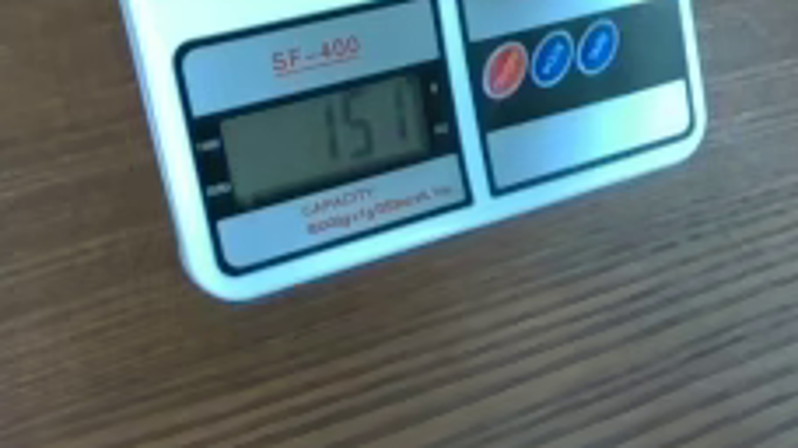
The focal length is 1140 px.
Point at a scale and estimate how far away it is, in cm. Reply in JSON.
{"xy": [411, 82], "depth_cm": 27.9}
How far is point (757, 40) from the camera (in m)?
0.35
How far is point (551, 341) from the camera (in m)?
0.31
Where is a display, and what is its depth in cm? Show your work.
Position in the image: (316, 141)
Endpoints: (230, 165), (422, 111)
Size in pixels = sqrt((422 - 230)**2 + (165 - 111)**2) = 199 px
Real size ~ 4.9 cm
Depth = focal length * real size / size in pixels = 1140 * 4.9 / 199 = 28.1 cm
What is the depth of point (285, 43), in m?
0.27
